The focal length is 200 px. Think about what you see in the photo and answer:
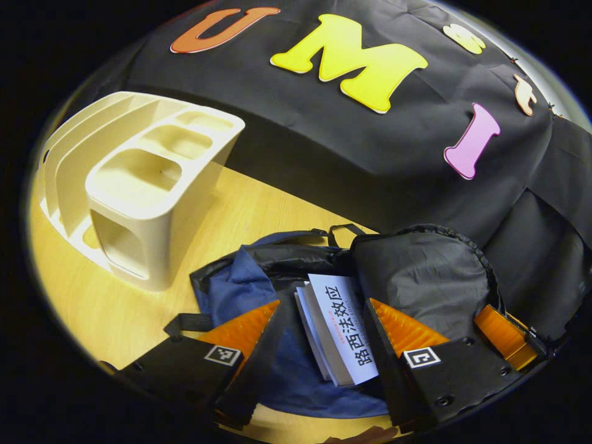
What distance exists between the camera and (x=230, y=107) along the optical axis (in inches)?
15.72

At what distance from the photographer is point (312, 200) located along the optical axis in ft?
1.735

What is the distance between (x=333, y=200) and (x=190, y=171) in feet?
1.362

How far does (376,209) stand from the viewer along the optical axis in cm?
51.4

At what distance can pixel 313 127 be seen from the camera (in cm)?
41.1

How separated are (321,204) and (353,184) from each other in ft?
0.358

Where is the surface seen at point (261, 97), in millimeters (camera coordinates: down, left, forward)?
(-344, 103, 384)

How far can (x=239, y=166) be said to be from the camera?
48.1cm

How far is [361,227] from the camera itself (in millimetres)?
547

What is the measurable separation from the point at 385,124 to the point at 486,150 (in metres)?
0.341

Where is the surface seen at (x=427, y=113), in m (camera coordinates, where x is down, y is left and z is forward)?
(-0.323, -0.315, 0.339)

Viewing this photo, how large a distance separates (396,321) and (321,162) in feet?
1.423

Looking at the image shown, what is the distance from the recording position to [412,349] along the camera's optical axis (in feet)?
0.205

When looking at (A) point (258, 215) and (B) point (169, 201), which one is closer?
(B) point (169, 201)

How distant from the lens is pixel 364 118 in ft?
1.268

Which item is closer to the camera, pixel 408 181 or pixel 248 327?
pixel 248 327

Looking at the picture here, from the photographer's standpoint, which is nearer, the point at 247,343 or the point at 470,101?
the point at 247,343

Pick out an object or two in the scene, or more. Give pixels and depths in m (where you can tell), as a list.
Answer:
- table (123,308)
- schoolbag (245,289): 0.210 m
- cream bookshelf (142,185)
